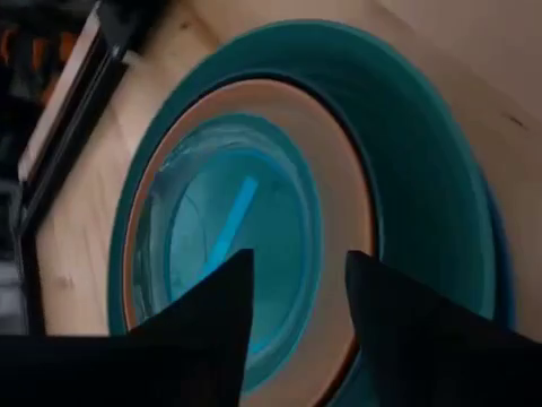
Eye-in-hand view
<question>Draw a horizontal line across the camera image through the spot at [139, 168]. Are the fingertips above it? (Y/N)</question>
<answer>N.</answer>
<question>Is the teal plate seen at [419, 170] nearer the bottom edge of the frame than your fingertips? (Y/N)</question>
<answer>N.</answer>
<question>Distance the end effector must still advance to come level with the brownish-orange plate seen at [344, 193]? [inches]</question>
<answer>2.1in.</answer>
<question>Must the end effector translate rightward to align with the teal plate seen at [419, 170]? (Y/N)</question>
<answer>Y.</answer>
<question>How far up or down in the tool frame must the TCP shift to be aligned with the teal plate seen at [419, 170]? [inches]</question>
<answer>Go 0.8in up.</answer>
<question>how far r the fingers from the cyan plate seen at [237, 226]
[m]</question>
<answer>Around 0.115m, I'd say.</answer>
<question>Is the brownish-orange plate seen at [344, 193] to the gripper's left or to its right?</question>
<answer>Going by the photo, right.</answer>
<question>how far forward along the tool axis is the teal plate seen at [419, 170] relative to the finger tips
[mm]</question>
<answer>About 41mm, forward only.</answer>
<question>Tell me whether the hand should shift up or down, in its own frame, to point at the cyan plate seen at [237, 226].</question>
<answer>The gripper should go down.</answer>
